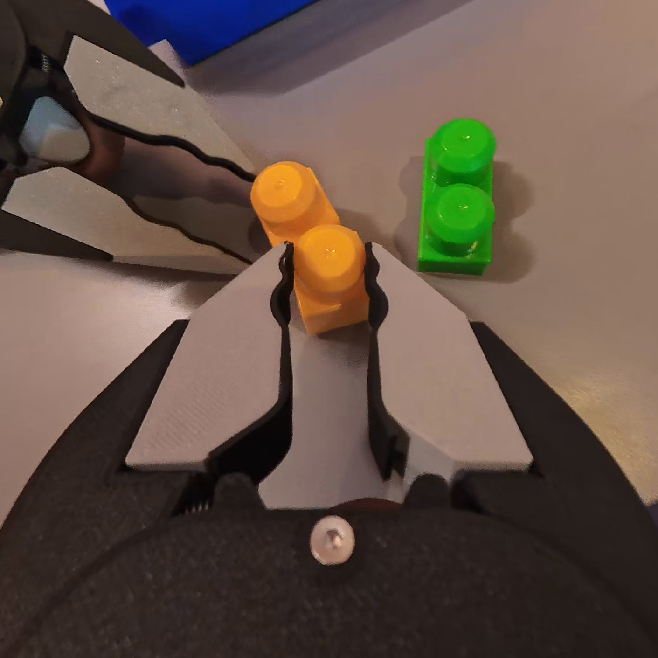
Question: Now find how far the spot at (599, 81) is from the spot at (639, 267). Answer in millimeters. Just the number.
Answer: 102

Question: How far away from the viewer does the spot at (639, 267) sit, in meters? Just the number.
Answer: 0.165

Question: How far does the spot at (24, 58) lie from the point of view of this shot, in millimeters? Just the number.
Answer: 123

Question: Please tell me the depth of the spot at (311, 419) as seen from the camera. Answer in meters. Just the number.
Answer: 0.185

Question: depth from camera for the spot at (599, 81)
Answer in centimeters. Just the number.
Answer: 17.8

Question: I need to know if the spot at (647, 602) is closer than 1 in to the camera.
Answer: No.

